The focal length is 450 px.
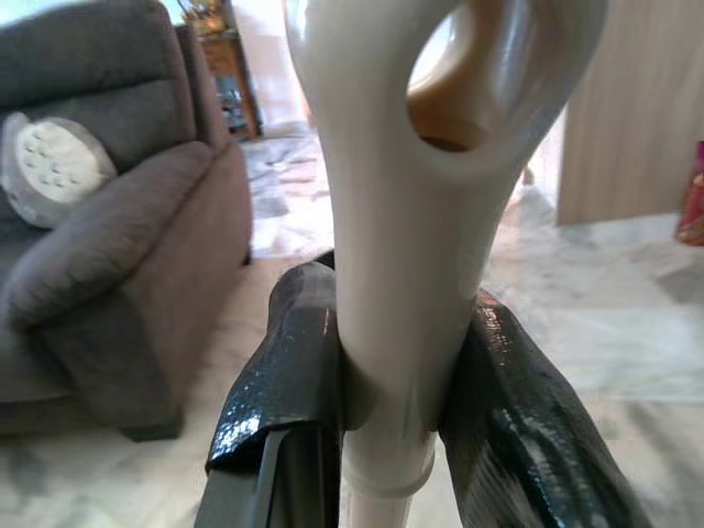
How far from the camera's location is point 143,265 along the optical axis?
888 millimetres

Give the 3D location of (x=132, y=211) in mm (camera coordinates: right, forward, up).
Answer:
(-454, 913, 104)

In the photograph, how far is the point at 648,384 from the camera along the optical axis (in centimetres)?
98.4

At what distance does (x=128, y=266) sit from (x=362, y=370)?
0.89 meters

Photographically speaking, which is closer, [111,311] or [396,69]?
[396,69]

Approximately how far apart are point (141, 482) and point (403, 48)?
1154 millimetres

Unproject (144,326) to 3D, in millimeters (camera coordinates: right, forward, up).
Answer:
(-418, 890, -127)

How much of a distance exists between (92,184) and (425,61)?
122.4 centimetres

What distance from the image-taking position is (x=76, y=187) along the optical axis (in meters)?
1.08

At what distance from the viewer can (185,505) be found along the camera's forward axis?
91.6 cm

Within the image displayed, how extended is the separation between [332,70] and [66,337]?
1.01 meters

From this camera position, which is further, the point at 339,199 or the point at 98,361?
the point at 98,361

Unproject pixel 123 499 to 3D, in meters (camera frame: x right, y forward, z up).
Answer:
(-0.492, 0.951, -0.506)

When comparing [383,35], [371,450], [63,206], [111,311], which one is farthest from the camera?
[63,206]

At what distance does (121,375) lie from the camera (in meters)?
0.93

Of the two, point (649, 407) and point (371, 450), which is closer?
point (371, 450)

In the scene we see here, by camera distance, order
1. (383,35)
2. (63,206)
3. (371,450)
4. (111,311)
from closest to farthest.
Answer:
1. (383,35)
2. (371,450)
3. (111,311)
4. (63,206)

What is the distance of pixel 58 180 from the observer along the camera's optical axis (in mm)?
1083

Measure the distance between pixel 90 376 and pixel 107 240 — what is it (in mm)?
303

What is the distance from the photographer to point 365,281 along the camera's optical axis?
61mm

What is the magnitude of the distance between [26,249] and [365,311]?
1.24 meters

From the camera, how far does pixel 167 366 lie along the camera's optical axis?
0.95 meters

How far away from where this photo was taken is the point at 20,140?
43.21 inches
